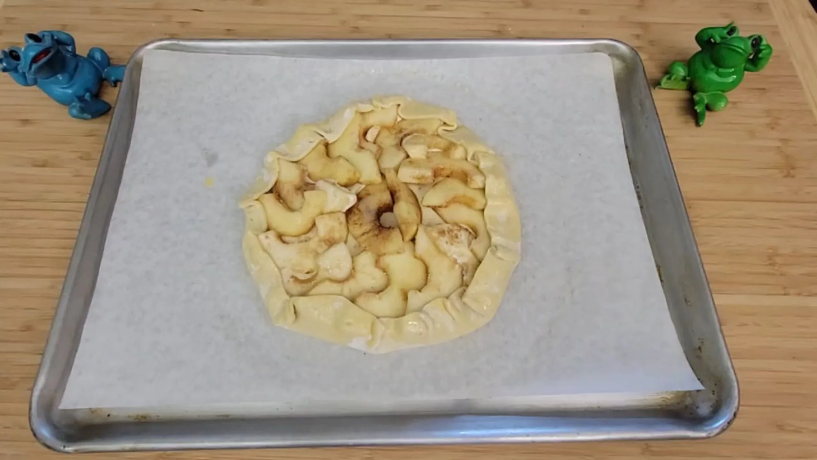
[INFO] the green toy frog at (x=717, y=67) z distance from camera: 27.5 inches
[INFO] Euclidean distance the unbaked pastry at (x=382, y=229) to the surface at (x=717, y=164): 11.3 inches
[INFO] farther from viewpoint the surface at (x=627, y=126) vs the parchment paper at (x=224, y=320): the surface at (x=627, y=126)
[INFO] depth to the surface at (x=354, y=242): 24.8 inches
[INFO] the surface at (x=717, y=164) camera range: 27.6 inches
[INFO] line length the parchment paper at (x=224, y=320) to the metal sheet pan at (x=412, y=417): 5.9 inches
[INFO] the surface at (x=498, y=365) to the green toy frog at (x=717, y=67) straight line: 12.4 inches
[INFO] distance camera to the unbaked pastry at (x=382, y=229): 24.8 inches
